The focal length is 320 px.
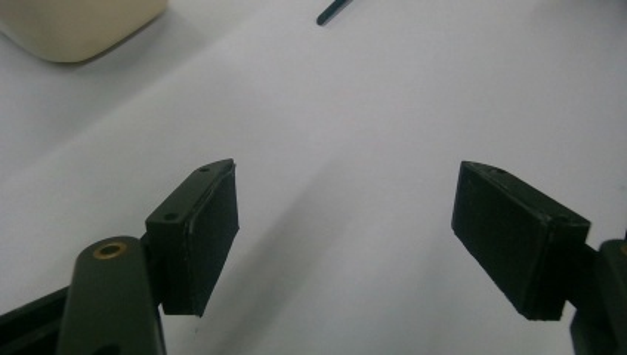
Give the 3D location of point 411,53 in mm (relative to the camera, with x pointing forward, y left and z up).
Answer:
(214, -66, 83)

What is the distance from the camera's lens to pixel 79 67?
0.168m

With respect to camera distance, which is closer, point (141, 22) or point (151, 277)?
point (151, 277)

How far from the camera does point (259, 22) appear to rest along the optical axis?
20.3 cm

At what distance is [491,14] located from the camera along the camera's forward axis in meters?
0.249

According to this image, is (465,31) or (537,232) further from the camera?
(465,31)

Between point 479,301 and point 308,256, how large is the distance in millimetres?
84

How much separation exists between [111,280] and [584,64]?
0.319 metres

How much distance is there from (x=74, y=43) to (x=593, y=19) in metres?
0.372

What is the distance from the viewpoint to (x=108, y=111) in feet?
0.524

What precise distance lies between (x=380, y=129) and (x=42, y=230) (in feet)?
0.546

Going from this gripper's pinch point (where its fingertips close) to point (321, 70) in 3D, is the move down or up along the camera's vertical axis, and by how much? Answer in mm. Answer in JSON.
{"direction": "up", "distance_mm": 67}

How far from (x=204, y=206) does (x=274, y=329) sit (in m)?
0.079

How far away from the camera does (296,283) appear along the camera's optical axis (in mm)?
140

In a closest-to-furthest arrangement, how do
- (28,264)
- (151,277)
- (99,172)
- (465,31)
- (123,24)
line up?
(151,277)
(28,264)
(99,172)
(123,24)
(465,31)

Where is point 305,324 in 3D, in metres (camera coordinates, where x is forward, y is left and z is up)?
(0.133, 0.003, -0.061)

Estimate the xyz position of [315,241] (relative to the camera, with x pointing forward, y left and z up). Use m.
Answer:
(0.149, -0.001, -0.030)

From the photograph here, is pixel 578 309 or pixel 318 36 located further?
pixel 318 36

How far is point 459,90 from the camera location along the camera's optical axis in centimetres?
20.7

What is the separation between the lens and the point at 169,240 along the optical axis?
6.6cm

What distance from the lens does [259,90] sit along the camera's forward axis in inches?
7.10

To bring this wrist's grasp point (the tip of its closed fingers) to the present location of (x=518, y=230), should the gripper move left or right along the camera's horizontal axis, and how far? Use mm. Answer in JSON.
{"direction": "right", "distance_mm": 38}

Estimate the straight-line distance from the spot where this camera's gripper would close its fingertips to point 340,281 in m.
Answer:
0.055

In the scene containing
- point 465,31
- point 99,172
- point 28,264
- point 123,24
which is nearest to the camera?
point 28,264

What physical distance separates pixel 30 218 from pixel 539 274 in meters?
0.179

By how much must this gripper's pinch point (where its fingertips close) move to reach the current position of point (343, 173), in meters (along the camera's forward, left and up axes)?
(0.055, -0.006, 0.004)

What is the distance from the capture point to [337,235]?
0.152 meters
